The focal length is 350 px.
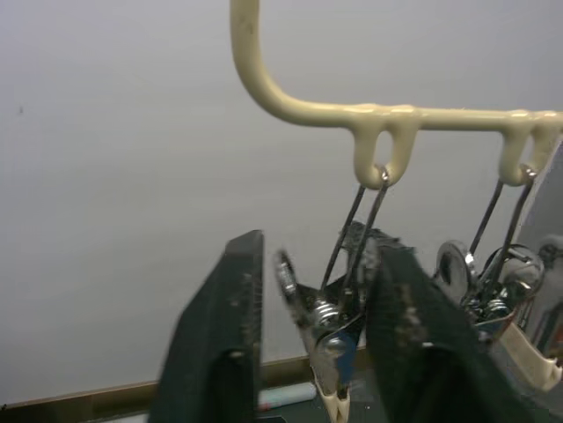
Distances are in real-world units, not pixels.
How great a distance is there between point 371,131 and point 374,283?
1.53 inches

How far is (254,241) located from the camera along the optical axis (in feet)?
0.295

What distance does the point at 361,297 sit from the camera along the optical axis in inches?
3.57

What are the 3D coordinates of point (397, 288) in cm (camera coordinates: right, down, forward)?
(2.5, 1.7, 7.3)

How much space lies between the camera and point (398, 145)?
0.307 ft

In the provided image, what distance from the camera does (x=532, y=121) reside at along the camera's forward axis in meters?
0.101

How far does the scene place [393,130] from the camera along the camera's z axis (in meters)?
0.092

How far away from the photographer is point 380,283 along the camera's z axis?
7.9 cm

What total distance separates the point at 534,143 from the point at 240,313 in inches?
4.14

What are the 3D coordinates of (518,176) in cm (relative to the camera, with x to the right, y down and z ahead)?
(8.0, -1.1, 11.4)

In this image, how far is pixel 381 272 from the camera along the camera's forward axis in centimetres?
8.0

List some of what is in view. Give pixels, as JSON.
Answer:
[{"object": "end clip", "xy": [327, 338]}]

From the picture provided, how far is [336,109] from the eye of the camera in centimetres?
9.0
